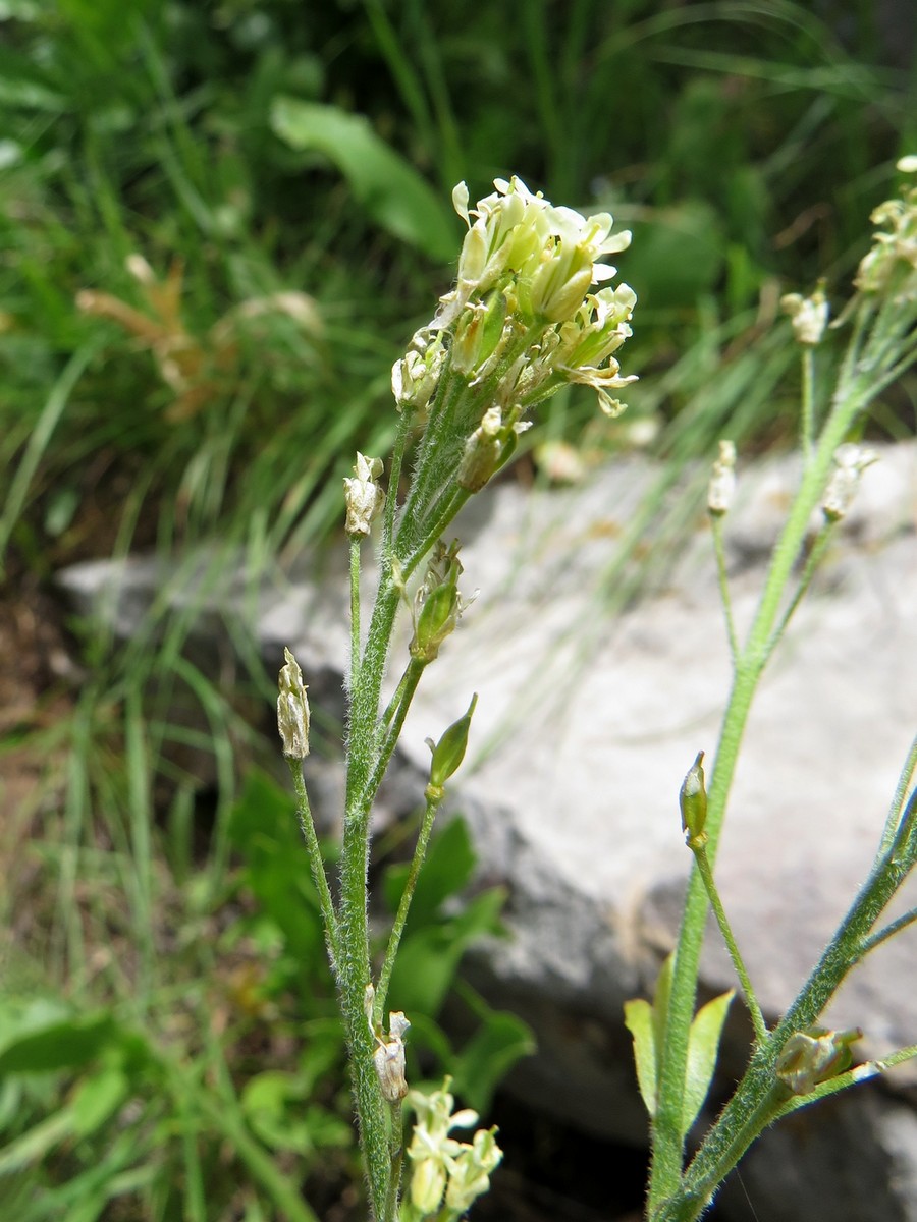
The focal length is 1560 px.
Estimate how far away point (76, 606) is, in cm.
32.8
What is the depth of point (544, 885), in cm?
22.9
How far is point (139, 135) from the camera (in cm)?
34.3
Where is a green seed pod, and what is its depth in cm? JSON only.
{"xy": [448, 752], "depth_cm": 10.0}
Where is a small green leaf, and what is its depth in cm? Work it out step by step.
Position in the image: (371, 172)
Endpoints: (277, 97), (456, 248)
Span in pixels = sqrt((456 - 277)^2 + (248 - 97)^2) = 234 px
Real span ≈ 4.4 cm
Depth = focal length * real span / span in pixels = 1560 * 4.4 / 234 = 29.3 cm
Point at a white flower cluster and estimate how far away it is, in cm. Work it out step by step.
Position in the image: (525, 307)
Endpoints: (422, 409), (583, 216)
Span in pixels = sqrt((583 - 422)^2 + (409 - 216)^2) = 251 px
Real span ≈ 1.6 cm
Depth = focal length * real span / span in pixels = 1560 * 1.6 / 251 = 9.9 cm
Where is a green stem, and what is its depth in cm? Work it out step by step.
Position in the image: (720, 787)
Endpoints: (647, 1209), (855, 366)
Span in pixels = sqrt((855 - 647)^2 + (1209 - 366)^2) = 868 px
Real span ≈ 6.1 cm
Depth = focal length * real span / span in pixels = 1560 * 6.1 / 868 = 11.0 cm
